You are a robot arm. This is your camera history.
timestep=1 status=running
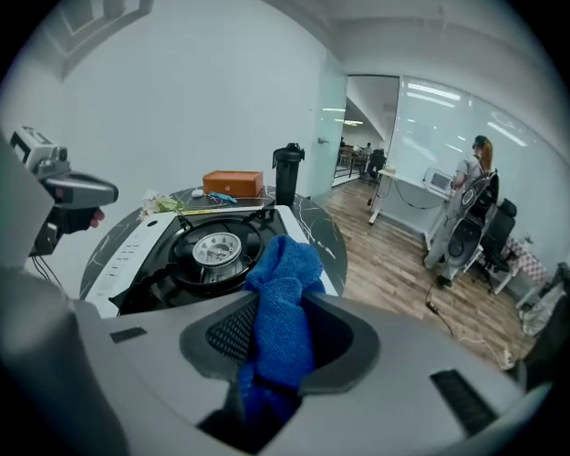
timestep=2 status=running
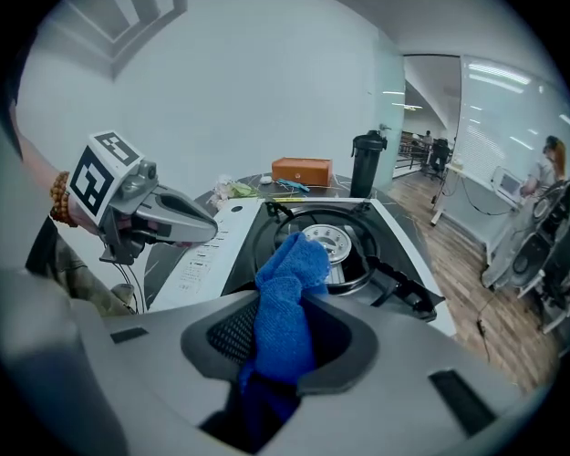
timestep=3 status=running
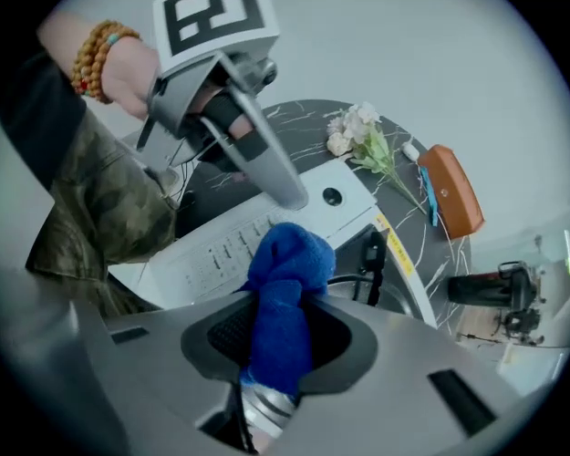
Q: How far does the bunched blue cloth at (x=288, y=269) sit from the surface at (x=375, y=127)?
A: approx 0.30 m
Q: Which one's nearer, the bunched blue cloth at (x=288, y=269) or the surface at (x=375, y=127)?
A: The bunched blue cloth at (x=288, y=269), I think.
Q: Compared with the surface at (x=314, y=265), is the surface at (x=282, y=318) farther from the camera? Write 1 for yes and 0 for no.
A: 0
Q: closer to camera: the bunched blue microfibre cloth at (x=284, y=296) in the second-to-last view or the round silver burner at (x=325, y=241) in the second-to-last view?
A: It's the bunched blue microfibre cloth.
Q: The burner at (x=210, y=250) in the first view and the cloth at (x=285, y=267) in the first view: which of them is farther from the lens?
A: It's the burner.
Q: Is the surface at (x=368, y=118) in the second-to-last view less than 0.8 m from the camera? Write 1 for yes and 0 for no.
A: 0
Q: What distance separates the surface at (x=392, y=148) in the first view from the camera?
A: Depth: 1.67 m.
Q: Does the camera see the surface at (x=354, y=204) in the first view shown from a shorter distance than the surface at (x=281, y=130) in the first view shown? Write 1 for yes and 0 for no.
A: 0
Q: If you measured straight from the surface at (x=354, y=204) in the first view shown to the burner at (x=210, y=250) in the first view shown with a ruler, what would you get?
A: 2.78 m or so.
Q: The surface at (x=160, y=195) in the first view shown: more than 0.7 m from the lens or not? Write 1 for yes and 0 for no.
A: 0
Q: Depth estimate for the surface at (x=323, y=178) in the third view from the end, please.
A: Its depth is about 2.36 m.
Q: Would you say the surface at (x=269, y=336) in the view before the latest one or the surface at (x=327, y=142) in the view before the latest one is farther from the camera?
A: That's the surface at (x=327, y=142) in the view before the latest one.
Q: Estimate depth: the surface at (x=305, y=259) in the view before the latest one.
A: Roughly 0.11 m from the viewpoint.
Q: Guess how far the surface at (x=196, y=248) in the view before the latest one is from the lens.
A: Maybe 0.18 m.
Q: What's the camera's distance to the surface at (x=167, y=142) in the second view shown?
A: I'd estimate 0.62 m.
